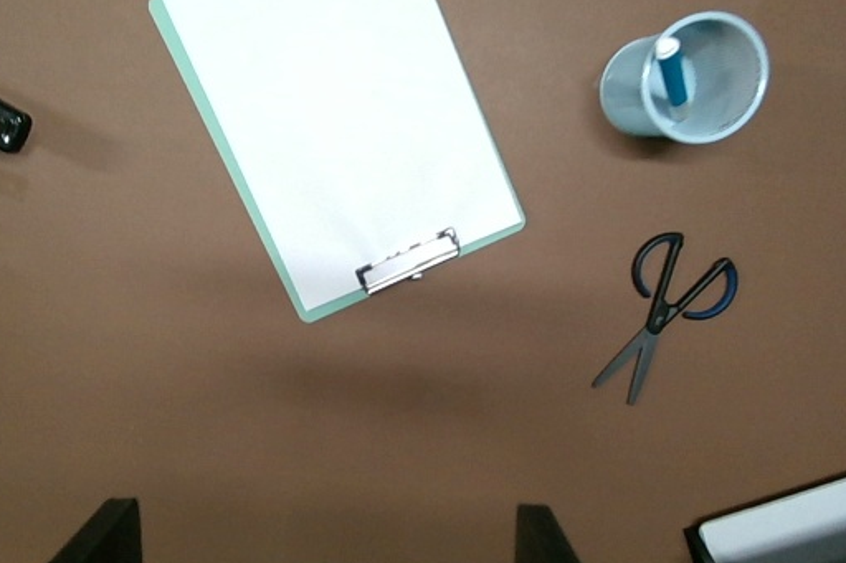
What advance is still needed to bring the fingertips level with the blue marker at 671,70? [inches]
12.9 in.
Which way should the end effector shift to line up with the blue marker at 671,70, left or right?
Right.
